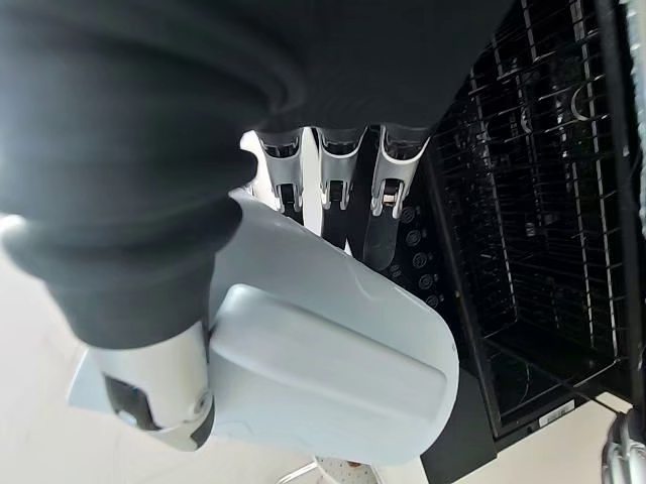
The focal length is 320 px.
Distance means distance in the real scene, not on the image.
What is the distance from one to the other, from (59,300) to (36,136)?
1.29 inches

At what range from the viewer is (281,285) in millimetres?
107

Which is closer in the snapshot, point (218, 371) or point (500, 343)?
point (218, 371)

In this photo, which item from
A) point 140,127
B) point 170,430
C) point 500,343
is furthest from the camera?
point 500,343

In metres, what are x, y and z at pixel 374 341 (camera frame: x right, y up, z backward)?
(0.025, -0.030, -0.114)

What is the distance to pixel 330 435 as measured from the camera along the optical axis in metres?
0.118

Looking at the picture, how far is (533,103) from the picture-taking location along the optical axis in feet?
1.217

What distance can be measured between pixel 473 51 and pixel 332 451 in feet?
0.436

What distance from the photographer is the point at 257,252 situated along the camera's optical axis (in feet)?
0.353

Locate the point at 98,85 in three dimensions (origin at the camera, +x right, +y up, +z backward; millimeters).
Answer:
(-28, 24, -43)

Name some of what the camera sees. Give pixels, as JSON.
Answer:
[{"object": "black wire rack", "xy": [545, 203]}, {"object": "mug", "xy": [332, 372]}]

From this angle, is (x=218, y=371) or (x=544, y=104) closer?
(x=218, y=371)

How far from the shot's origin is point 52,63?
41 mm

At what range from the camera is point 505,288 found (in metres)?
0.436

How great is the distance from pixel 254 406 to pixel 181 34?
100mm

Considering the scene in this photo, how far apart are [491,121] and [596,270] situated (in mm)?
257

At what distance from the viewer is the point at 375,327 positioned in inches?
4.63

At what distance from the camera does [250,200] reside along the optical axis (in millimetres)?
121
